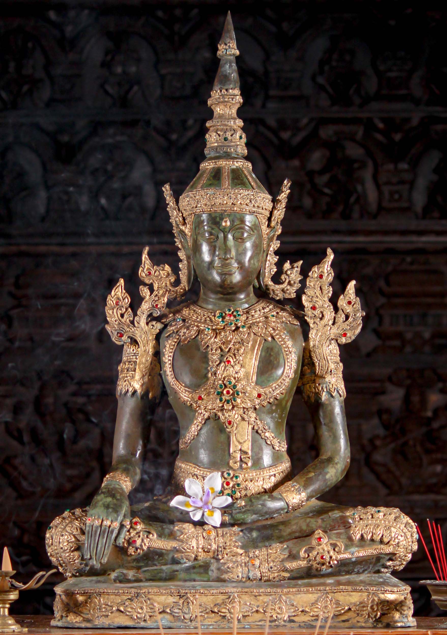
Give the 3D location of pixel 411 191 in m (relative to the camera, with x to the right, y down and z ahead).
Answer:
(0.98, -0.65, 5.86)

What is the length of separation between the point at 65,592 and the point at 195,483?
63 cm

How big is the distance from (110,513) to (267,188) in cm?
226

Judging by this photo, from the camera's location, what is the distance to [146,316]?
482 centimetres

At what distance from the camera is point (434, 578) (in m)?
5.67

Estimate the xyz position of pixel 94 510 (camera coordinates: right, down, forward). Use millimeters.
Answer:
(-490, 730, 4262)

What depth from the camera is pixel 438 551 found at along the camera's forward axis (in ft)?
19.0

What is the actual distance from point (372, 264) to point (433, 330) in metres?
0.46

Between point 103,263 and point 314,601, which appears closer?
point 314,601

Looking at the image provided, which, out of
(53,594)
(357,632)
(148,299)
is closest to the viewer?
(357,632)

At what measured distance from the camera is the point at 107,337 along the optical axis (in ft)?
19.3

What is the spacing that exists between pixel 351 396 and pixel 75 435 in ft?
4.72

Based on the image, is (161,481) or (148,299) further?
(161,481)

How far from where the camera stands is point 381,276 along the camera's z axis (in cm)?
584

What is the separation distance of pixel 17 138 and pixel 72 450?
166 centimetres

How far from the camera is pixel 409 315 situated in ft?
19.2

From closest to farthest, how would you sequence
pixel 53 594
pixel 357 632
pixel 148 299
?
pixel 357 632
pixel 148 299
pixel 53 594

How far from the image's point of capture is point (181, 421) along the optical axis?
4.79 meters

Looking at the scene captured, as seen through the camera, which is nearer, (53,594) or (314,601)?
(314,601)

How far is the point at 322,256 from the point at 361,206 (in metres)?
0.34

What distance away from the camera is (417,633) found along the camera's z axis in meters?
4.09

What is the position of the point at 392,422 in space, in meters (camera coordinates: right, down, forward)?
(0.87, 0.54, 5.80)

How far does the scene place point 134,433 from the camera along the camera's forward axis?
4.75 metres
